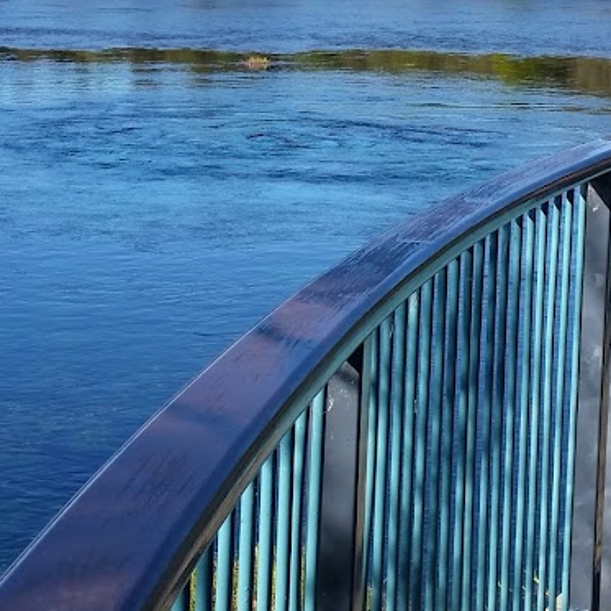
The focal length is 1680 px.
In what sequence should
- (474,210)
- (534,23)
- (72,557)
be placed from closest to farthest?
(72,557)
(474,210)
(534,23)

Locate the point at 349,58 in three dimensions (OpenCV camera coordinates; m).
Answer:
(0.86, -4.84, 32.62)

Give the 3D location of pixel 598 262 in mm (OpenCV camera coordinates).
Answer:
(588, -85, 3348)

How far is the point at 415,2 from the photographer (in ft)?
187

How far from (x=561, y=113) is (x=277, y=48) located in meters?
13.1

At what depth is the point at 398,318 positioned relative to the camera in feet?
7.72

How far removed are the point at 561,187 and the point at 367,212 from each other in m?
11.9

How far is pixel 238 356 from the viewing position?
1605 mm

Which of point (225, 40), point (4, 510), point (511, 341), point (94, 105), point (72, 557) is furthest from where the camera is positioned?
point (225, 40)

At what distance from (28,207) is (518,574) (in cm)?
1232

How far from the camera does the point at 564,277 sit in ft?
11.5

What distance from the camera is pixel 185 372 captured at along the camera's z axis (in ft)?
32.4

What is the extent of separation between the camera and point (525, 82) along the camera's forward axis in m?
27.6

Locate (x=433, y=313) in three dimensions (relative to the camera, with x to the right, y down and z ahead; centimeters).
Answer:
(19, 1, 254)

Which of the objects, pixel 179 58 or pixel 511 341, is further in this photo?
pixel 179 58

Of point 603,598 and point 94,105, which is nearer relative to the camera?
point 603,598

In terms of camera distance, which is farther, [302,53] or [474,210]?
[302,53]

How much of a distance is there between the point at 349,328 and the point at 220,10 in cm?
5009

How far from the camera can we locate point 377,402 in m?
2.29

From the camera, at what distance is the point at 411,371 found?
2465 mm

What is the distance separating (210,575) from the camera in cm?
154

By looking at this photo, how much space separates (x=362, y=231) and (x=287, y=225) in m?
0.73

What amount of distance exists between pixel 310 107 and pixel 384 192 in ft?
26.1
